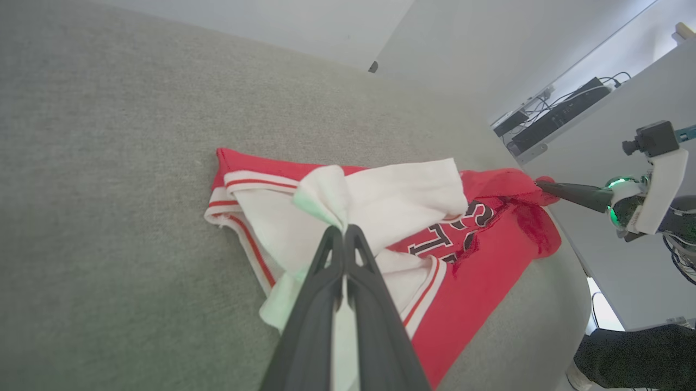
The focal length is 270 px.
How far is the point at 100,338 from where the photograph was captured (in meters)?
0.11

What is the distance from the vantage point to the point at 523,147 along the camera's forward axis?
1.37 m

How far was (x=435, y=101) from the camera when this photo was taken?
0.46 metres

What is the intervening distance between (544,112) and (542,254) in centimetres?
134.5

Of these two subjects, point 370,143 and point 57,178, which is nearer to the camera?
point 57,178

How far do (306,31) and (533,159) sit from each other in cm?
128.5

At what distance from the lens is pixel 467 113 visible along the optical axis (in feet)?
1.66

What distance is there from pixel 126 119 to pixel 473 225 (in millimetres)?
318

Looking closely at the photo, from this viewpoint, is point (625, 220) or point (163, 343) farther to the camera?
point (625, 220)

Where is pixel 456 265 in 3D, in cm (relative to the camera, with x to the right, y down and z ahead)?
(9.6, 7.3, 23.2)

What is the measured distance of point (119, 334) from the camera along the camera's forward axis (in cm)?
11.1

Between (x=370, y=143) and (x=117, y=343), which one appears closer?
(x=117, y=343)

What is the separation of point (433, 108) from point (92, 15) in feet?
1.36

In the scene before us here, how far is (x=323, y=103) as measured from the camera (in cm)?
27.5

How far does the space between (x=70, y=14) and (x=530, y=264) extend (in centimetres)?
52.3

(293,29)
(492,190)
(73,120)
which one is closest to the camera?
(73,120)

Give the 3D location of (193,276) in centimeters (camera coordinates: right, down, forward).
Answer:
(-8.0, 4.9, 13.6)

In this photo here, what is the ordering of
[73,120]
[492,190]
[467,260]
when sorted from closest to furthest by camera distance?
[73,120]
[467,260]
[492,190]

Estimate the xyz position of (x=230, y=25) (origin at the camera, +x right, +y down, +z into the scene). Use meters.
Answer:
(-0.199, -0.270, 0.449)

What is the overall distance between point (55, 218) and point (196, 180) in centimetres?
6.6

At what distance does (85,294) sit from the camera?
11.2 centimetres

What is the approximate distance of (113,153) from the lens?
0.15 meters

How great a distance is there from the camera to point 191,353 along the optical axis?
120 mm
